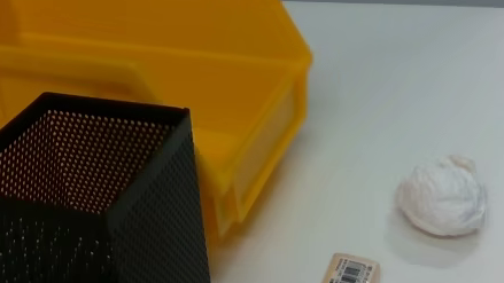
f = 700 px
Prompt: Width of the paper ball greater than 5 centimeters?
Response: Nope.

Prompt: For the log: distance between the pen holder at (87, 245) and the paper ball at (440, 197)?
Response: About 18.9 centimeters.

Prompt: Please tell me the depth of the pen holder as seen from the camera.
Response: About 23.7 centimeters.

